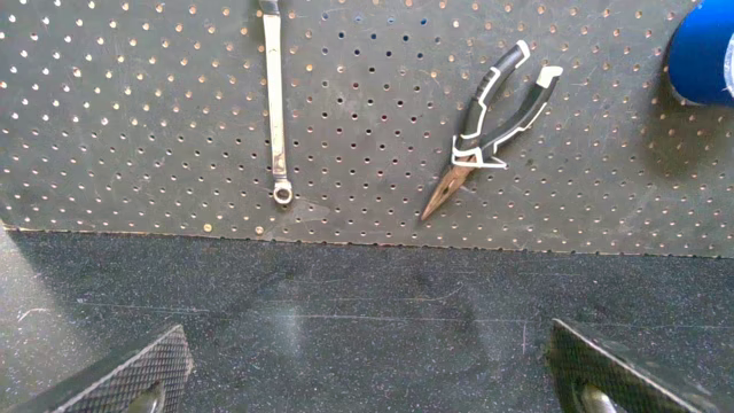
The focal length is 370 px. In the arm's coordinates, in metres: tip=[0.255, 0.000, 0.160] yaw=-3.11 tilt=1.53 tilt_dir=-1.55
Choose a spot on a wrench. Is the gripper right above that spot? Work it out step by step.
Wrench: pixel (276, 104)
Going straight down, the gripper lands: below the image
Error right in the image ≈ -0.084 m
Error up in the image ≈ 0.241 m
Image right, in the arm's axes = (cos(yaw), sin(yaw)) = (cos(-3.11), sin(-3.11)) = (-1.000, -0.032)
Image up, in the arm's axes = (-sin(yaw), cos(yaw)) = (0.032, -1.000)
Move = error right × image right + error up × image up = -0.084 × (-1.000, -0.032) + 0.241 × (0.032, -1.000) = (0.092, -0.238) m
New position = tip + move = (0.255, 0.000) + (0.092, -0.238) = (0.347, -0.238) m
Distance to move = √(0.092² + (-0.238)²) = 0.255 m
Lined up (within 0.02 m)? 0.255 ≥ 0.02, so no
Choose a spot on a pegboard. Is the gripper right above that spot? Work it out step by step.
Pegboard: pixel (139, 115)
Going straight down, the gripper lands: below the image
Error right in the image ≈ -0.210 m
Error up in the image ≈ 0.247 m
Image right, in the arm's axes = (cos(yaw), sin(yaw)) = (cos(-3.11), sin(-3.11)) = (-1.000, -0.032)
Image up, in the arm's axes = (-sin(yaw), cos(yaw)) = (0.032, -1.000)
Move = error right × image right + error up × image up = -0.210 × (-1.000, -0.032) + 0.247 × (0.032, -1.000) = (0.218, -0.240) m
New position = tip + move = (0.255, 0.000) + (0.218, -0.240) = (0.473, -0.240) m
Distance to move = √(0.218² + (-0.240)²) = 0.324 m
Lined up (within 0.02 m)? 0.324 ≥ 0.02, so no
